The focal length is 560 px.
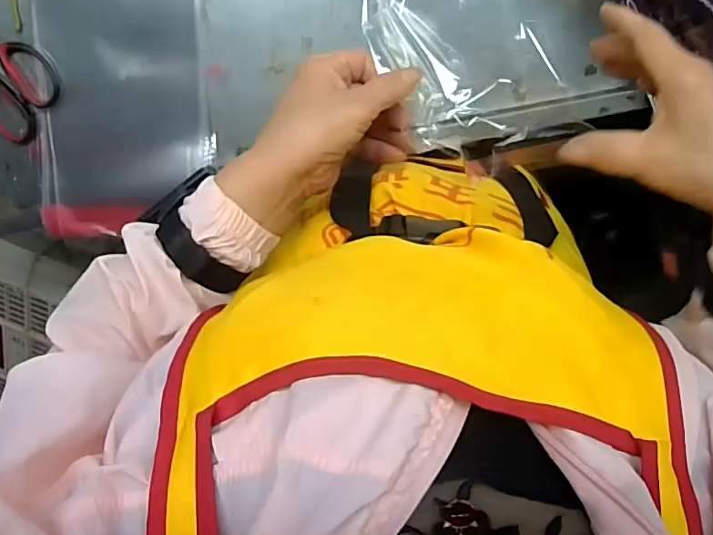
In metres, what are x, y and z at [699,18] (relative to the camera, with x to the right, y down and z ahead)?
(0.295, -0.198, 0.377)

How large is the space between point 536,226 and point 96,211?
1.361 ft

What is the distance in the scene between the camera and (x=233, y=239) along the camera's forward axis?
0.347m

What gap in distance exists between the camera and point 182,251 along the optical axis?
344mm

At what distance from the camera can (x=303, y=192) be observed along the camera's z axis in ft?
1.200

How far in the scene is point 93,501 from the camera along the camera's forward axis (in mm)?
183

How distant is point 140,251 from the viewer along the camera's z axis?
1.122 ft

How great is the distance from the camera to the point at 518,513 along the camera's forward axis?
187mm

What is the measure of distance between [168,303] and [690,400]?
11.72 inches

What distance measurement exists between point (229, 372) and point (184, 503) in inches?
2.29

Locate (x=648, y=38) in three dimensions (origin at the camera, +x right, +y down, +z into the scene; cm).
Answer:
(17.0, -12.6, 27.2)

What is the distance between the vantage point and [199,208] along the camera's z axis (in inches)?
13.50

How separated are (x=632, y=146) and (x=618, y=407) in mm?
153

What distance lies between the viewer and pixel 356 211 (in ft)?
1.275

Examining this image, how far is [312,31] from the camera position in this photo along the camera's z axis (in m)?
0.465

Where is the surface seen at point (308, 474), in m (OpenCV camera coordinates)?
(-0.015, 0.067, 0.173)
